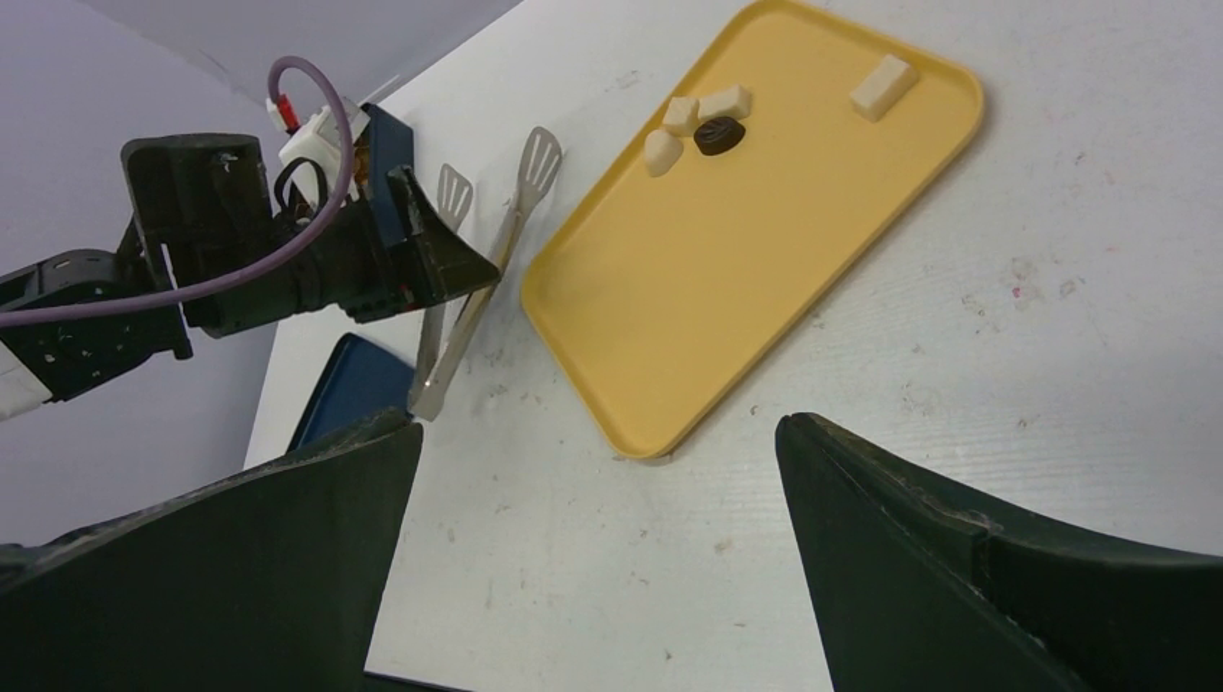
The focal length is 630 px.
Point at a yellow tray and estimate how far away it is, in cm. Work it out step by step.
Pixel: (694, 255)
Opposite edges: (568, 375), (890, 39)
Apparent size = √((890 - 568)² + (375 - 39)²) = 465 px
Actual size ≈ 30.8 cm
Distance from the camera = focal length × actual size / apparent size = 630 × 30.8 / 465 = 41.7 cm
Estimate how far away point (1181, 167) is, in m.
0.280
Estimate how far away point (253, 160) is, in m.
0.363
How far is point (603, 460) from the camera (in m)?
0.434
